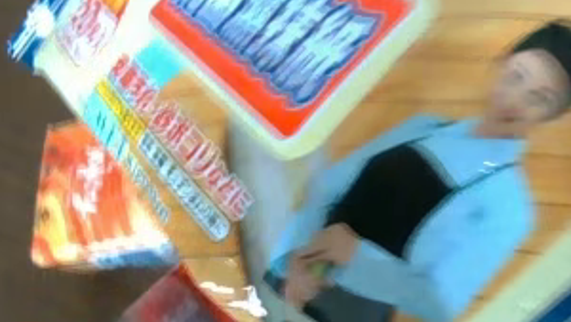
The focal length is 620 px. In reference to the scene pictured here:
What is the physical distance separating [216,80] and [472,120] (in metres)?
0.070

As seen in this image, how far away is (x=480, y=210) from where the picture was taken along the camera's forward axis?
13.0cm

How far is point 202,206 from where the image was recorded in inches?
6.03

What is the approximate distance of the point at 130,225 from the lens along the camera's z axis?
0.664ft

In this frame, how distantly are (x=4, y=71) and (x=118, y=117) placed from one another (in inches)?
6.05

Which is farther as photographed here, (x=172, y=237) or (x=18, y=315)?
(x=18, y=315)

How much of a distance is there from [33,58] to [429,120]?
0.568 feet

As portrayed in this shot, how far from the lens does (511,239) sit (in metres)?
0.128

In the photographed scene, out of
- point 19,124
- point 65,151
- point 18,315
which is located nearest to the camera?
point 65,151

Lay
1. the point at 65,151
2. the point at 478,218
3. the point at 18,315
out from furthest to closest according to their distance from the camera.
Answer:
the point at 18,315 > the point at 65,151 > the point at 478,218

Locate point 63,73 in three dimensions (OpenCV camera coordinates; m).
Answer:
(-0.076, -0.030, 0.221)

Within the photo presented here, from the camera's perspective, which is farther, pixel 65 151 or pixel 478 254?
pixel 65 151

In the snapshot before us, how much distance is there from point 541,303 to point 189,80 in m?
0.107

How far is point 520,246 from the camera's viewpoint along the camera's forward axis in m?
0.127

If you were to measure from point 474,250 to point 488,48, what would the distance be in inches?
1.71

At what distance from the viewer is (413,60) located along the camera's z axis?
5.39 inches

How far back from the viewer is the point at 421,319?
0.135 meters

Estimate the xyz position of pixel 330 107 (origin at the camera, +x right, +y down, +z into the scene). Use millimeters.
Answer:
(11, -12, 142)

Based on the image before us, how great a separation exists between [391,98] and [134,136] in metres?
0.080

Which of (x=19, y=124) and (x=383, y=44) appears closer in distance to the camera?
(x=383, y=44)

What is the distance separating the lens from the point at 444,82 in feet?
0.436

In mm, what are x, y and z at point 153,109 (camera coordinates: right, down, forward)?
(-37, -14, 179)

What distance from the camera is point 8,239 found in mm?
280
